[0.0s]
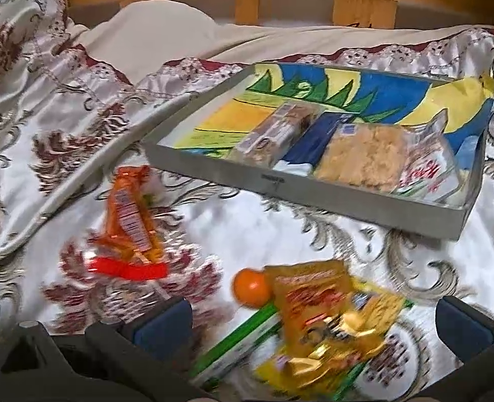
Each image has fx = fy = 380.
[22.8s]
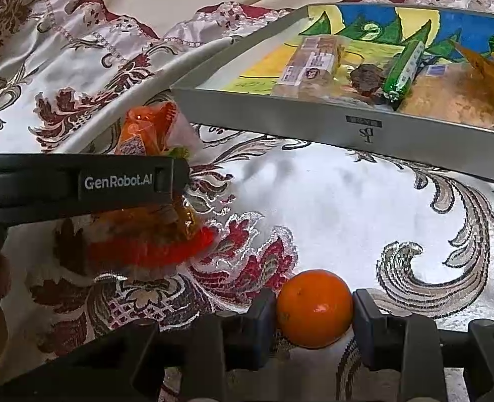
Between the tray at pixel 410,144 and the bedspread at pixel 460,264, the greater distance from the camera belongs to the tray.
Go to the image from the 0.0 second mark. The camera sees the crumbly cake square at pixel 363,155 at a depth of 33.7cm.
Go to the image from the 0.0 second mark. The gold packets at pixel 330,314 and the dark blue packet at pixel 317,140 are 21.3cm apart.
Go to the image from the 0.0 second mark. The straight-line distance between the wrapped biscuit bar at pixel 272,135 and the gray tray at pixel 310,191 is 8.9cm.
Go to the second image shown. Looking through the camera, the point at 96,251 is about 20.9cm away.
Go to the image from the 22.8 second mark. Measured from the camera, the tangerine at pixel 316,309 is 12.4cm away.
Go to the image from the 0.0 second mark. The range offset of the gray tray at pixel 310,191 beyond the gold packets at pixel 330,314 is 9.0cm.
